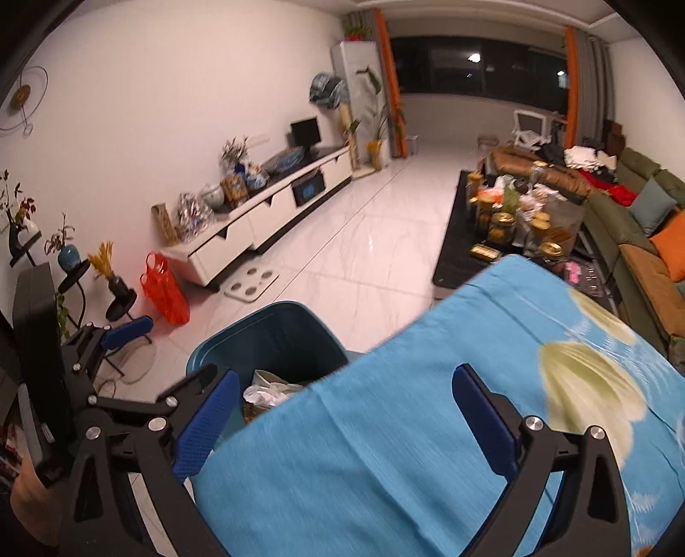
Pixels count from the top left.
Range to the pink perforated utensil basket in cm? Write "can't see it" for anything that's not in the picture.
can't see it
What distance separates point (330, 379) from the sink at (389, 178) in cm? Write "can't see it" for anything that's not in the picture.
can't see it
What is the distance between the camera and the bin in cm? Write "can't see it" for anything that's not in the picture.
38.5 cm.
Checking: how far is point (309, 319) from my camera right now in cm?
34.4 cm from the camera.
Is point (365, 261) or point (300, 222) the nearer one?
Going with point (365, 261).
